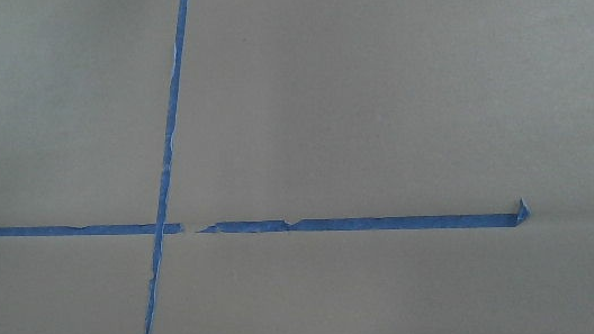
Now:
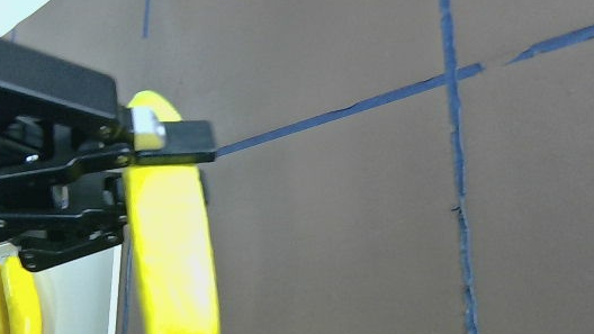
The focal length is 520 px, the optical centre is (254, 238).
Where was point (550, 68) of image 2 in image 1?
[225, 246]
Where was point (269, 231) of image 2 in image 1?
out of view
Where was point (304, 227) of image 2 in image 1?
[27, 331]
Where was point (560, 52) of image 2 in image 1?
[234, 235]
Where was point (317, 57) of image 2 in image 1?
[67, 169]
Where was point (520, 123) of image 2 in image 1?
[197, 287]
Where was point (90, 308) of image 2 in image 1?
out of view
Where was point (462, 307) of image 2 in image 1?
out of view
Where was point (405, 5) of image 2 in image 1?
[141, 147]
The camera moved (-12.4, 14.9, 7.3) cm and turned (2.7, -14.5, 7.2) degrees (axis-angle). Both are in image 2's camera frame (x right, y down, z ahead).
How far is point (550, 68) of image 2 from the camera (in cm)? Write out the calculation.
Match in image 1: (225, 246)
Lens distortion: small
Without the rotation = (225, 246) rotated by (-2.7, 14.5, -7.2) degrees = (361, 266)
Shift in y = 266 - 68 = 198 px
Pixels from centre = 266 - 238 = 28 px
Depth = (focal length * move down - pixels from centre * move ahead) / shift = (520 * 14.9 - 28 * 7.3) / 198 = (7748 - 204.4) / 198 = 7543.6 / 198 = 38.1 cm
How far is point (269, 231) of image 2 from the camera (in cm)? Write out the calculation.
Match in image 1: out of view, so can't triangulate
Depth by eye ~ 51.3 cm
